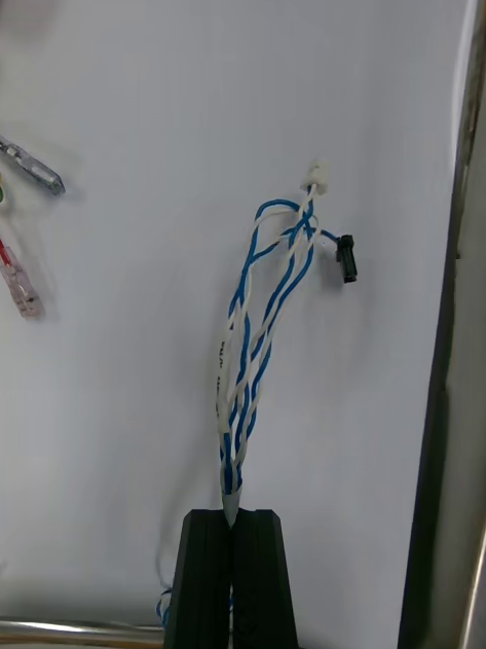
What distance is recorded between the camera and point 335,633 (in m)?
0.150

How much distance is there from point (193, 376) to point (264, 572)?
0.062 metres

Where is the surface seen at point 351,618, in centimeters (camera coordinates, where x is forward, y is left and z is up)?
(14.9, -4.0, -10.8)

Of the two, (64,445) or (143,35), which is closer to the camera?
(143,35)

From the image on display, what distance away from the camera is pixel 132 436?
0.137 meters

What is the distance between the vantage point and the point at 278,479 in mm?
139

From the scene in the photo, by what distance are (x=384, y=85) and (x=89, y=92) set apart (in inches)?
3.22

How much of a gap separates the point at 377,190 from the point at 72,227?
0.091m

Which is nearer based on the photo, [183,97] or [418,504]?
[183,97]

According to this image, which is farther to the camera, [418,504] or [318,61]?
[418,504]

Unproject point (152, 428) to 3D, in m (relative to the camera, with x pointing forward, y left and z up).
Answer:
(0.136, 0.030, -0.035)

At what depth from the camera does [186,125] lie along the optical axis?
0.373 ft

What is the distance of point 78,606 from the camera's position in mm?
155

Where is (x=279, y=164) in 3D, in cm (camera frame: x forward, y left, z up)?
(11.6, -1.1, 4.6)

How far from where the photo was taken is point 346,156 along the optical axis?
0.115 meters

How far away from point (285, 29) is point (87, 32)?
54mm

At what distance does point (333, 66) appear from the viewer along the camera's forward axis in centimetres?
11.0

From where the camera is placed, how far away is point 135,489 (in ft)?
0.464

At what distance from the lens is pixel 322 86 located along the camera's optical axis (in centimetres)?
11.1

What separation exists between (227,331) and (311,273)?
31 millimetres

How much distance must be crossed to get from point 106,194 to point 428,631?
17.3 cm
